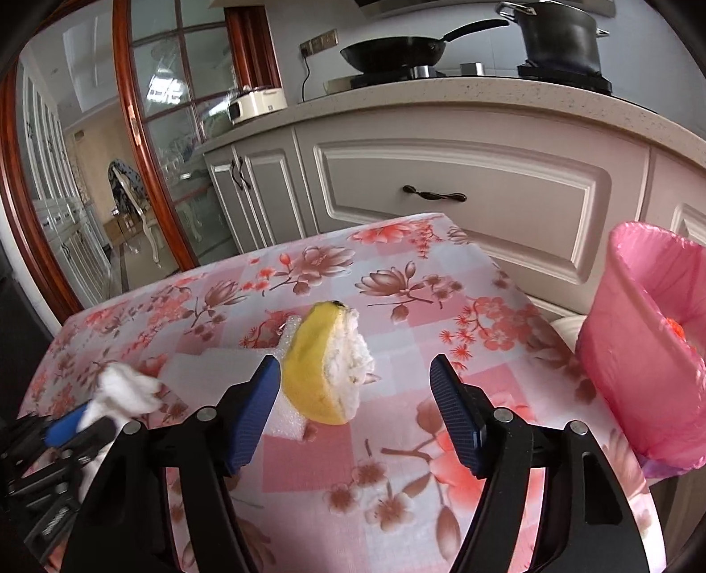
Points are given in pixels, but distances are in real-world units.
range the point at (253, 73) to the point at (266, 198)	39.6in.
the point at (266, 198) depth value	35.3in.
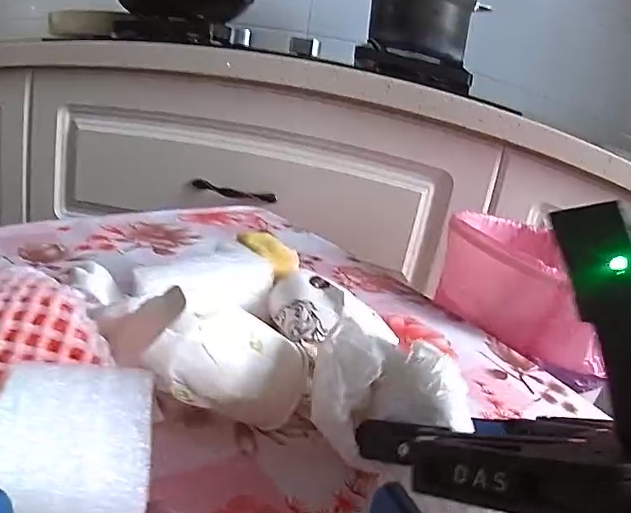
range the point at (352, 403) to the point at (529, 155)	23.4in.
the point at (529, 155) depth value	27.7in.
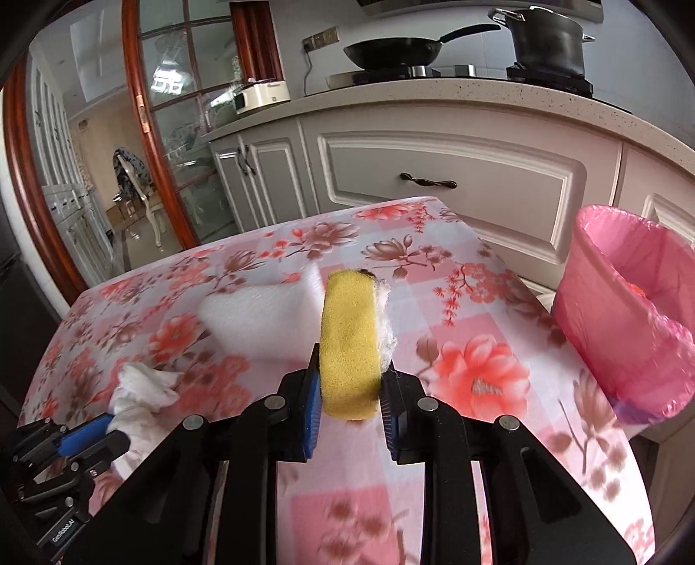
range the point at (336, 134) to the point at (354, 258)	17.6in.
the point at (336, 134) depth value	23.0in.
